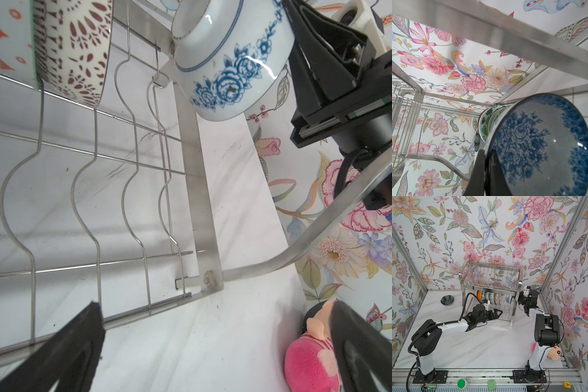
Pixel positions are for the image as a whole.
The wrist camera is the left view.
the tan lattice bowl at (x=73, y=48) gripper-relative location: Left: 9 cm, up: 9 cm and forward: 10 cm.
